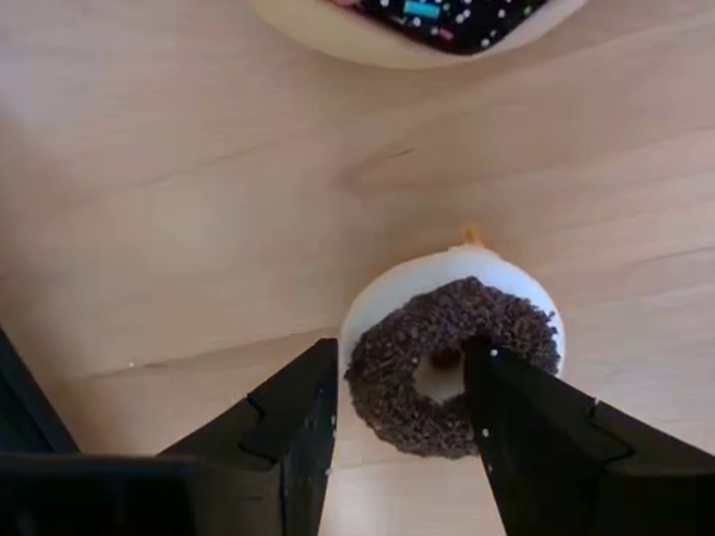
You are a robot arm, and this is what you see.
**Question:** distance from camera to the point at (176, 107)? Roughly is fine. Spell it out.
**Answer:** ten centimetres

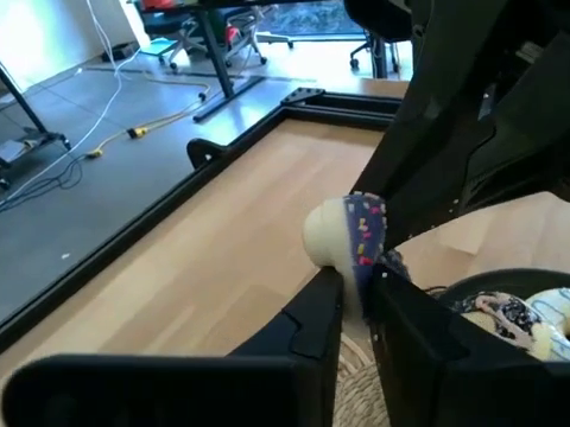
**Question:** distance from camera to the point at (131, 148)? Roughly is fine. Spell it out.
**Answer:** three hundred nine centimetres

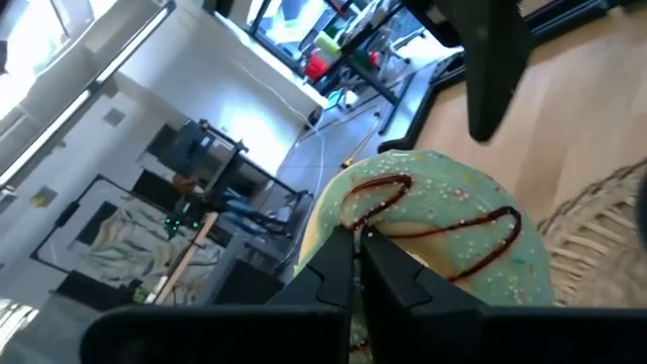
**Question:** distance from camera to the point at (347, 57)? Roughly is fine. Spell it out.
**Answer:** two hundred seventy-one centimetres

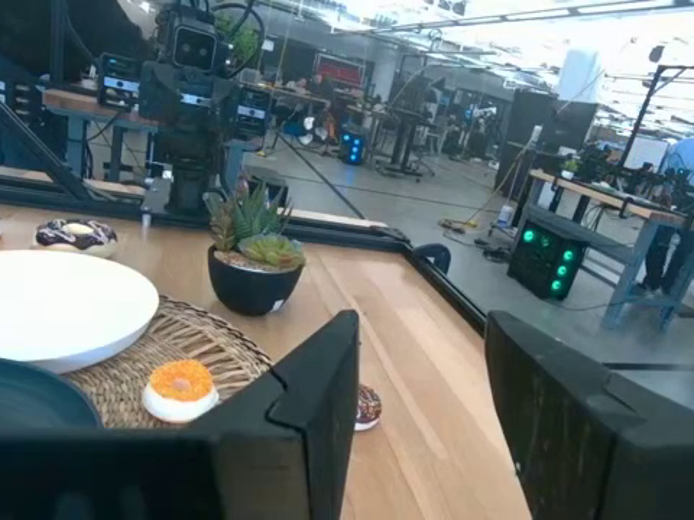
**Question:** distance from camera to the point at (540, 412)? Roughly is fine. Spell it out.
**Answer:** eight centimetres

